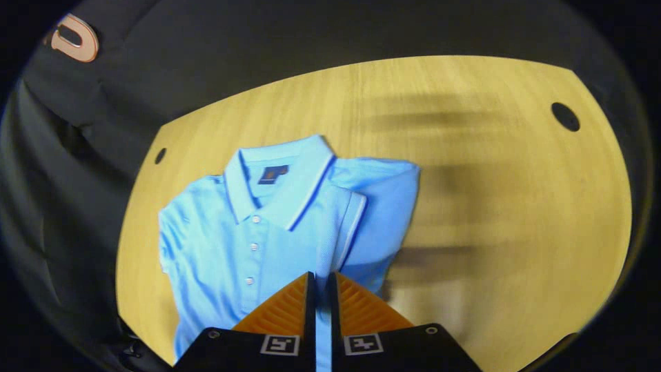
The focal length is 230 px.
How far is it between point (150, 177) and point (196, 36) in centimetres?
42.5

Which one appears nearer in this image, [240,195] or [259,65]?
[240,195]

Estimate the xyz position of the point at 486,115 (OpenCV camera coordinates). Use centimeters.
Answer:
(19.4, -9.5, 21.0)

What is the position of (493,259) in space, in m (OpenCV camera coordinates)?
(0.157, 0.080, 0.158)

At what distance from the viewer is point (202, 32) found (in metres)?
0.212

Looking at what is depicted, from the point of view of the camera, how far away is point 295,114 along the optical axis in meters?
0.317

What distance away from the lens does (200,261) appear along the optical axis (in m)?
0.262

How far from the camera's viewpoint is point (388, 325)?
0.081 meters

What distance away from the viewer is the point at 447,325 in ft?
0.486

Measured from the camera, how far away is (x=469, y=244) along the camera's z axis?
0.174 metres

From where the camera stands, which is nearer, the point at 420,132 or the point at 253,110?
the point at 420,132

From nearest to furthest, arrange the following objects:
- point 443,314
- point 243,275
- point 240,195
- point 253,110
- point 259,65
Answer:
1. point 443,314
2. point 243,275
3. point 240,195
4. point 259,65
5. point 253,110

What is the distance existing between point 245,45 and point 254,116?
144 millimetres

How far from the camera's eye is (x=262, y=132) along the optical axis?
1.080 feet

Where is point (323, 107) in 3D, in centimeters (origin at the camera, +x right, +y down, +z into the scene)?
(-0.8, -12.9, 30.3)

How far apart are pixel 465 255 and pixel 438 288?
0.042 metres

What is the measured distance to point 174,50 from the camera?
0.238 meters

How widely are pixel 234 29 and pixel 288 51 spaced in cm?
9.8

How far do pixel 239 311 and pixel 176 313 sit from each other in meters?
0.175

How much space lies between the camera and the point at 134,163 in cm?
64.2

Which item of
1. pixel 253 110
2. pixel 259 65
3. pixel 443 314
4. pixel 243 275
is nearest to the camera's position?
pixel 443 314

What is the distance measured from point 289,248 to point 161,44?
1.383 feet
